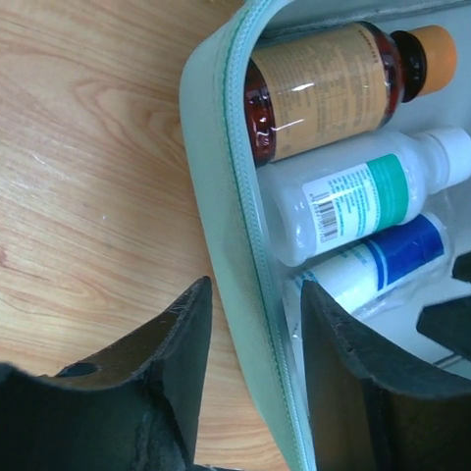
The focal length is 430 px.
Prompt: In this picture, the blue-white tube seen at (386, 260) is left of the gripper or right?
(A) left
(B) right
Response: (B)

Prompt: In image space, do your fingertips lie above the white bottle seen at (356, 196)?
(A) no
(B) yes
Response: (A)

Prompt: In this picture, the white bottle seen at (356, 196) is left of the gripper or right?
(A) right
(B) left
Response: (A)

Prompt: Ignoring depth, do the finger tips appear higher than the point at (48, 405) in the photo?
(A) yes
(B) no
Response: (A)

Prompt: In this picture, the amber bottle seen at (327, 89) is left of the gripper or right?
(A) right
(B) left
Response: (A)

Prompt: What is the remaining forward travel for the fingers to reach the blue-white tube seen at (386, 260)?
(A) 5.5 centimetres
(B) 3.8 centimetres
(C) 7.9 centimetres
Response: (B)

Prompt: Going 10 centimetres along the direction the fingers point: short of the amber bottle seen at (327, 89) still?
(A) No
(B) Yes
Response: (A)

